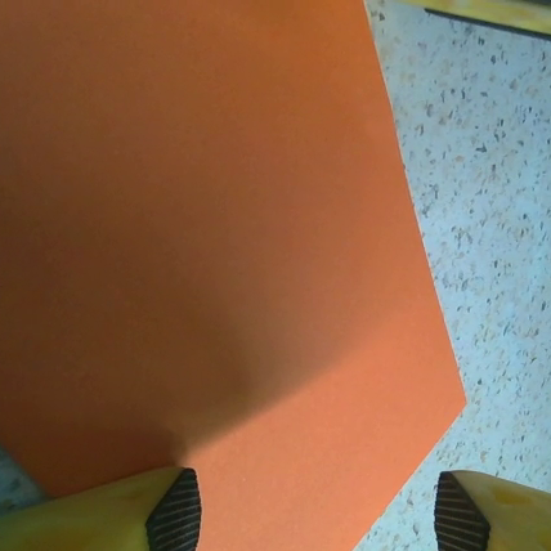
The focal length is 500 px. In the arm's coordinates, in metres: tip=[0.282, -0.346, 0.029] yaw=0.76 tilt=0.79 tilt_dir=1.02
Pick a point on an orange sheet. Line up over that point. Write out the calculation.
Orange sheet: at (162, 263)
Where the gripper would land: (258, 454)
Error right in the picture ≈ -0.018 m
Error up in the picture ≈ 0.043 m
Picture right, in the arm's axes = (cos(yaw), sin(yaw)) = (cos(0.76), sin(0.76)) = (0.725, 0.689)
Picture up, in the arm's axes = (-sin(yaw), cos(yaw)) = (-0.689, 0.725)
Move = error right × picture right + error up × picture up = -0.018 × (0.725, 0.689) + 0.043 × (-0.689, 0.725) = (-0.043, 0.019) m
Target = tip + move = (0.282, -0.346) + (-0.043, 0.019) = (0.239, -0.327) m
Distance to move = √((-0.043)² + 0.019²) = 0.047 m
Lined up to begin with (within 0.02 m)? 0.047 ≥ 0.02, so no
